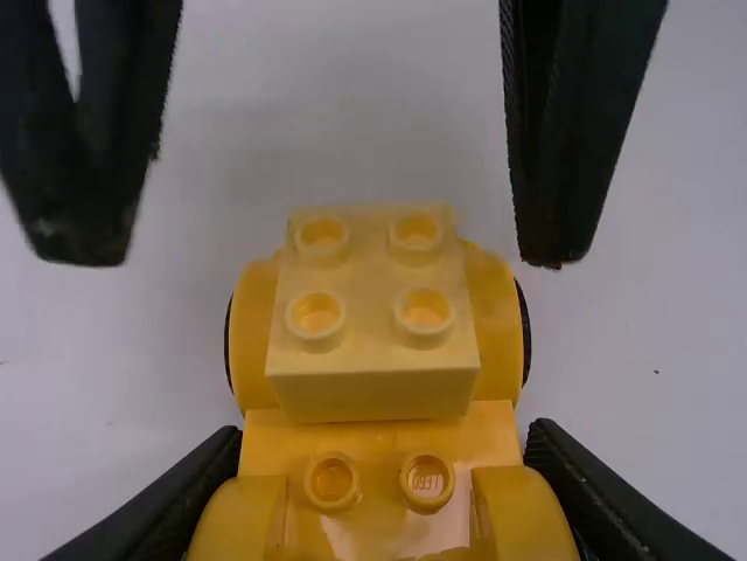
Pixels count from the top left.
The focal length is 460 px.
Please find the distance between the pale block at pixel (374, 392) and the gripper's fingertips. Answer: about 3.0cm
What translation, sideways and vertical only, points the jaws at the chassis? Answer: 0.2cm left / 1.6cm up
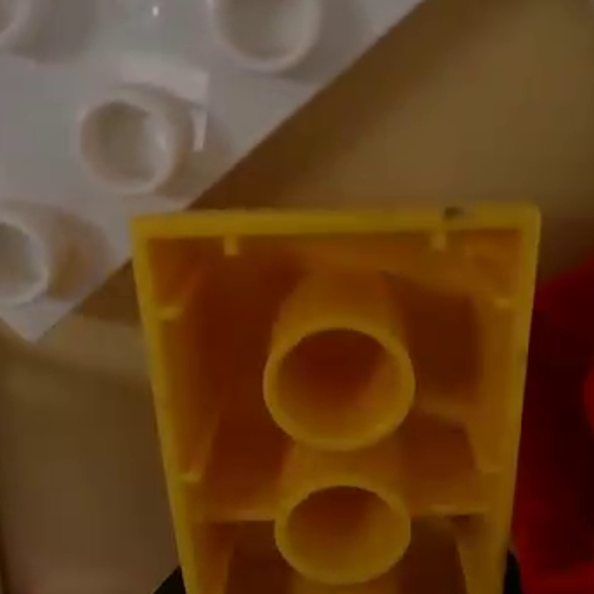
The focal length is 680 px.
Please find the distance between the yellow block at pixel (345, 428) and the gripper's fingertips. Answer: about 3.9cm
